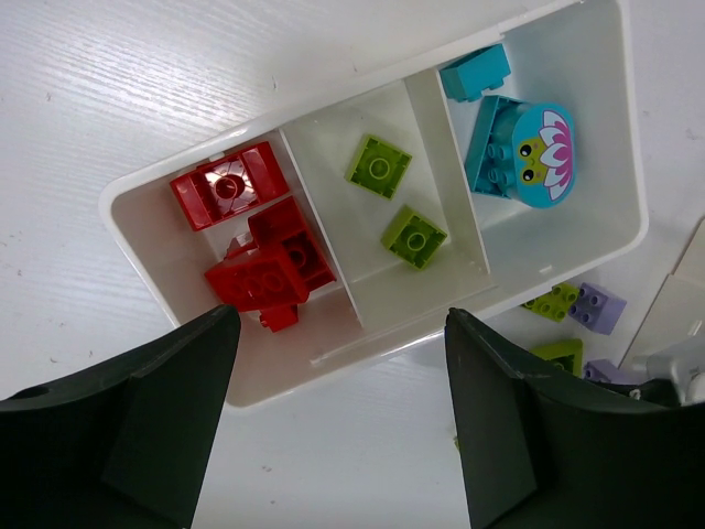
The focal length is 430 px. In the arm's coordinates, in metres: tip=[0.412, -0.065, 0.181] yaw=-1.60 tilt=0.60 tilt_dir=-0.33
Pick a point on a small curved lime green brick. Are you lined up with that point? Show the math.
Small curved lime green brick: at (378, 168)
Going straight down, the gripper lands at: (304, 236)
Offset right in the image ≈ 0.051 m
Offset up in the image ≈ 0.037 m
Image right, in the arm's axes = (cos(yaw), sin(yaw)) = (cos(-1.60), sin(-1.60)) = (-0.029, -1.000)
Image up, in the arm's axes = (-sin(yaw), cos(yaw)) = (1.000, -0.029)
Move = offset right · image right + offset up · image up = 0.051 · (-0.029, -1.000) + 0.037 · (1.000, -0.029) = (0.036, -0.052) m
Target = tip + move = (0.412, -0.065) + (0.036, -0.052) = (0.448, -0.117) m
Distance to move = √(0.036² + (-0.052)²) = 0.063 m
Lined up (within 0.02 m)? 0.063 ≥ 0.02, so no
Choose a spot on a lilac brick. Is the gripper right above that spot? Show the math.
Lilac brick: at (598, 309)
Going straight down, the gripper lands at: (304, 236)
Offset right in the image ≈ 0.235 m
Offset up in the image ≈ -0.074 m
Image right, in the arm's axes = (cos(yaw), sin(yaw)) = (cos(-1.60), sin(-1.60)) = (-0.029, -1.000)
Image up, in the arm's axes = (-sin(yaw), cos(yaw)) = (1.000, -0.029)
Move = offset right · image right + offset up · image up = 0.235 · (-0.029, -1.000) + (-0.074) · (1.000, -0.029) = (-0.081, -0.233) m
Target = tip + move = (0.412, -0.065) + (-0.081, -0.233) = (0.331, -0.298) m
Distance to move = √((-0.081)² + (-0.233)²) = 0.247 m
Lined up (within 0.02 m)? 0.247 ≥ 0.02, so no
